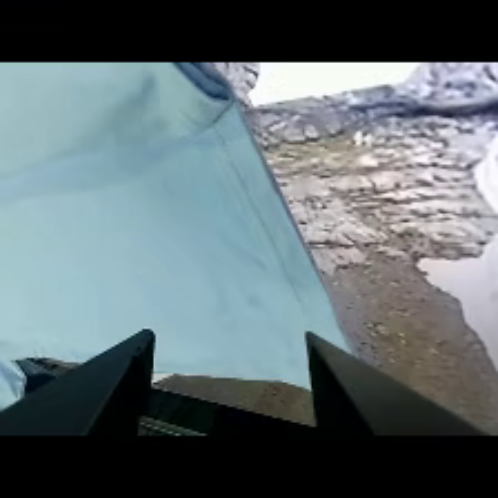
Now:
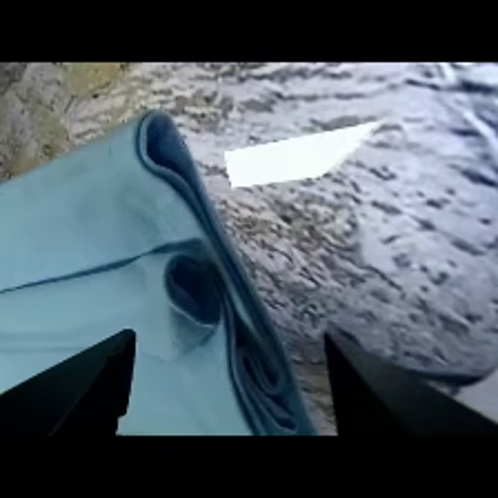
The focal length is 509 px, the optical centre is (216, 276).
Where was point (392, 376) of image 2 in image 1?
on the gripper
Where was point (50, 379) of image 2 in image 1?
on the gripper
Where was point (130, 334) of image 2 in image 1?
on the gripper
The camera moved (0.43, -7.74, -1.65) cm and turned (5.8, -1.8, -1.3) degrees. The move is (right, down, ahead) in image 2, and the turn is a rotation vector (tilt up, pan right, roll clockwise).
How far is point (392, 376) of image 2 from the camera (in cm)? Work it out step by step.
Match in image 1: it moves with the camera, so can't triangulate
Estimated depth ~ 13.1 cm
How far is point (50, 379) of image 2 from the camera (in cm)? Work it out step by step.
Match in image 1: it moves with the camera, so can't triangulate
Estimated depth ~ 12.3 cm
